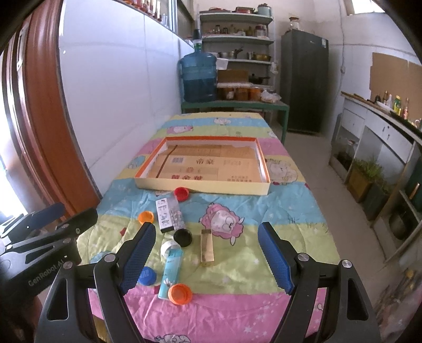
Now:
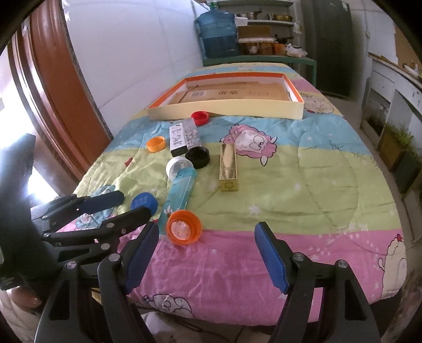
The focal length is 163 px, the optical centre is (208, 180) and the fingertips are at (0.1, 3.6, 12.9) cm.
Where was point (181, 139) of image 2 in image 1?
[168, 218]
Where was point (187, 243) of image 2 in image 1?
[182, 303]
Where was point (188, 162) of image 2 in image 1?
[176, 245]
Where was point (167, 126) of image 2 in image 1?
[153, 199]
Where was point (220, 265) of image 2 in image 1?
[206, 315]
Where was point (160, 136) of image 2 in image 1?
[148, 211]
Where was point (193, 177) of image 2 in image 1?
[181, 257]
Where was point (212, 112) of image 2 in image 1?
[192, 189]
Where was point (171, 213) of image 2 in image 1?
[169, 284]
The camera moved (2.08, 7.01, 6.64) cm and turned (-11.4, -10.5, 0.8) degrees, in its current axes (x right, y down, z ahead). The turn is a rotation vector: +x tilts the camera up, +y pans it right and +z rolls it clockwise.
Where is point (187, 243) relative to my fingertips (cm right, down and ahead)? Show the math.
Same point in image 1: (182, 303)
Lens distortion: too large to triangulate
Estimated depth ≈ 12.7 cm
Right of the camera ≈ -1.7 cm
Down from the camera ≈ 5.2 cm
From the fingertips = (right, down, depth) − fingertips = (-1.7, 5.2, 12.7) − (0.1, 3.6, 12.9) = (-1.8, 1.6, -0.2) cm
Between the fingers? maybe
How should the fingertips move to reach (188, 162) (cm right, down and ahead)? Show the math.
Same point in image 1: (176, 245)
Lens distortion: too large to triangulate
Estimated depth ≈ 18.0 cm
Right of the camera = (x − centre x) × depth ÷ focal length = (188 − 208) × 18.0 ÷ 163 = -2.2 cm
Down from the camera = (y − centre y) × depth ÷ focal length = (162 − 180) × 18.0 ÷ 163 = -2.0 cm
From the fingertips = (right, down, depth) − fingertips = (-2.2, -2.0, 18.0) − (0.1, 3.6, 12.9) = (-2.3, -5.6, 5.1) cm
Between the fingers? no
